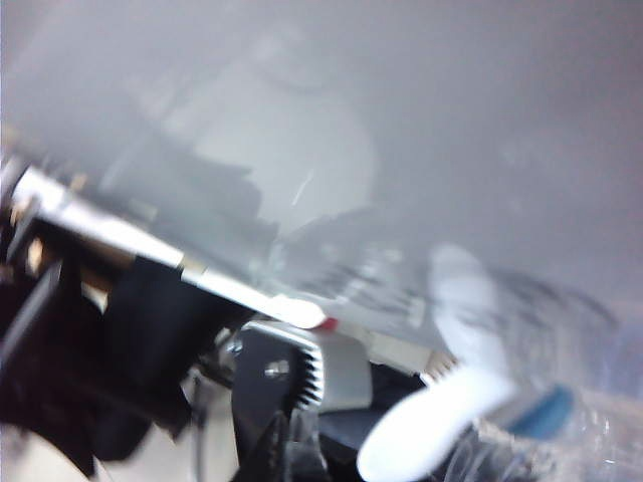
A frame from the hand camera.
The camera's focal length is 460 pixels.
### Depth estimate for the vertical switch seen at (432,423), please.
12.5 cm

### Can you tell how far the spot at pixel (153,397) is from the camera?
98.5 cm

### Not the pixel distance, the real one: how far is the spot at pixel (91,267) from the spot at pixel (202,461)?
61.4 cm

### whats closer to the camera the spot at pixel (202,461) or the spot at pixel (52,376)
the spot at pixel (52,376)

### What depth would a depth sensor at the camera report for the spot at pixel (91,267)?
120.7 cm

### How far away from the viewer does the spot at pixel (26,323) sit?
72.3 cm

### How far is the spot at pixel (329,370) from where the picture was taken?
15.1 cm

